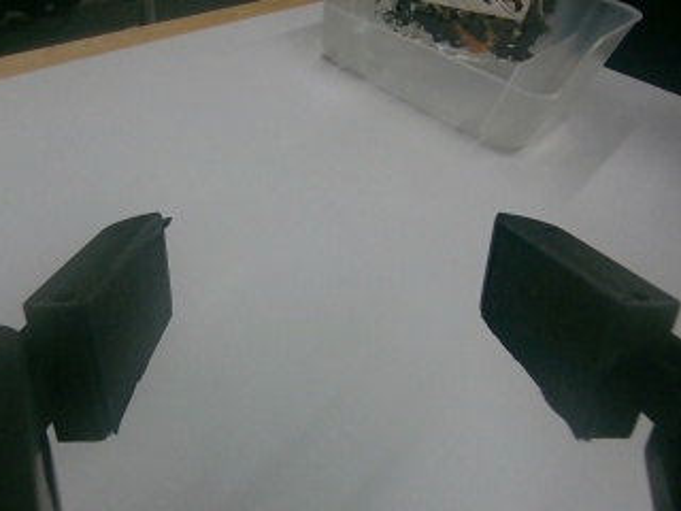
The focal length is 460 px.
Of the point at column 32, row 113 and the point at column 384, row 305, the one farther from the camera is the point at column 32, row 113.
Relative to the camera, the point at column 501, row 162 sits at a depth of 14.9 inches.
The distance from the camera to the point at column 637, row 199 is 14.9 inches.
